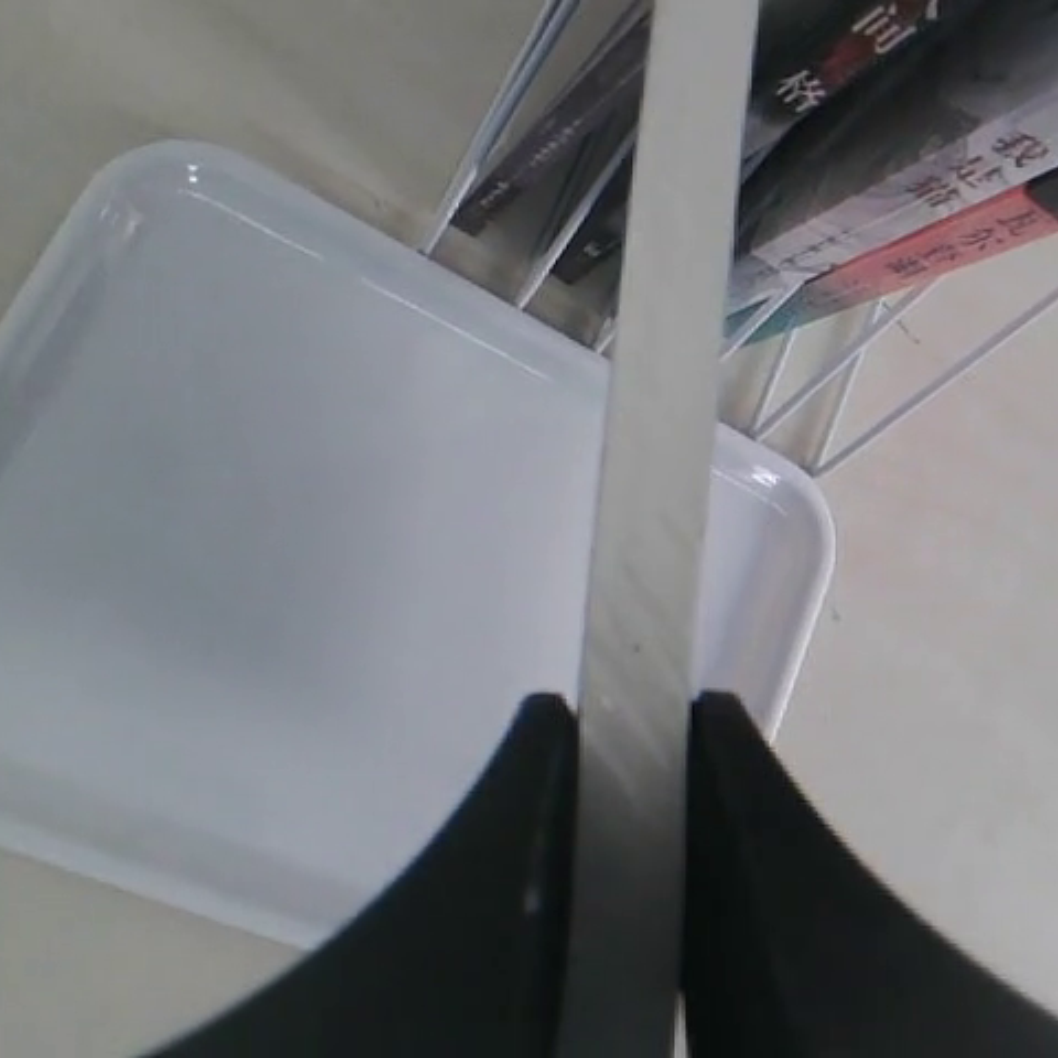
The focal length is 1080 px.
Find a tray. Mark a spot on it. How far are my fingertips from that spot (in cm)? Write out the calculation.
Where the fingertips would meet: at (630, 772), depth: about 12.0 cm
Tray: at (265, 472), depth: about 32.0 cm
Forward = object depth - fingertip depth = 32.0 - 12.0 = 20.0 cm
Right of the fingertips: about -10.8 cm
Down from the fingertips: about -3.5 cm
Total distance = sqrt(forward^2 + right^2 + down^2) = sqrt(20.0^2 + (-10.8)^2 + (-3.5)^2) = 23.0 cm
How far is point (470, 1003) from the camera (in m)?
0.06
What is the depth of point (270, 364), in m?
0.32
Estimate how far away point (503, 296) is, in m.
0.36
